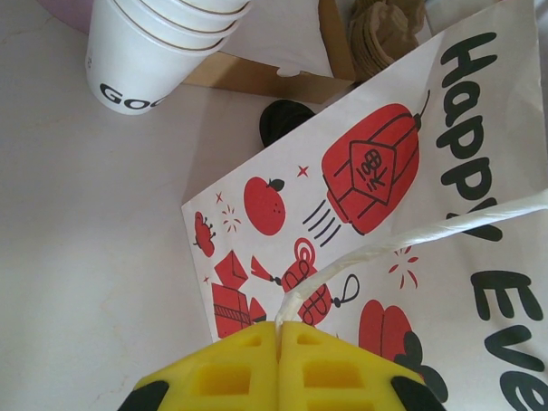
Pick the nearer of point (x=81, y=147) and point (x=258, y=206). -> point (x=258, y=206)
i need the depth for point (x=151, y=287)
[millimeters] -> 272
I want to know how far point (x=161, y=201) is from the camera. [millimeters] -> 296
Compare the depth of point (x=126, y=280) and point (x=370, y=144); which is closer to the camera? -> point (x=370, y=144)
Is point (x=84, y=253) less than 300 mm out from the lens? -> Yes
